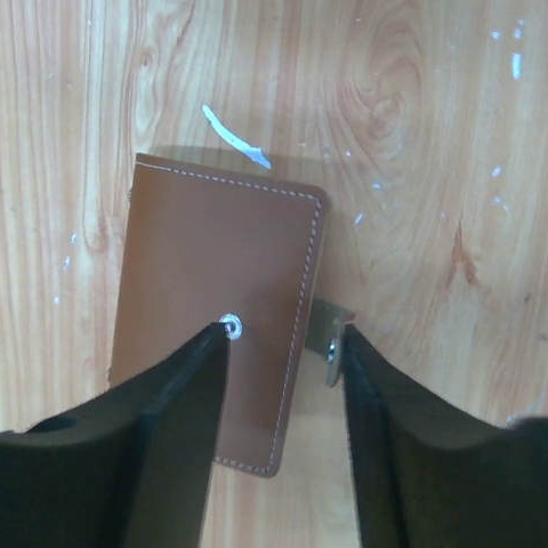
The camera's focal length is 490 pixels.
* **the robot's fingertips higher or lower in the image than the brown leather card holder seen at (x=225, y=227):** Lower
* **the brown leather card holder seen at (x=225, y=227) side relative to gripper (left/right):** Left
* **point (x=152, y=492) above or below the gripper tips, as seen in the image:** Below
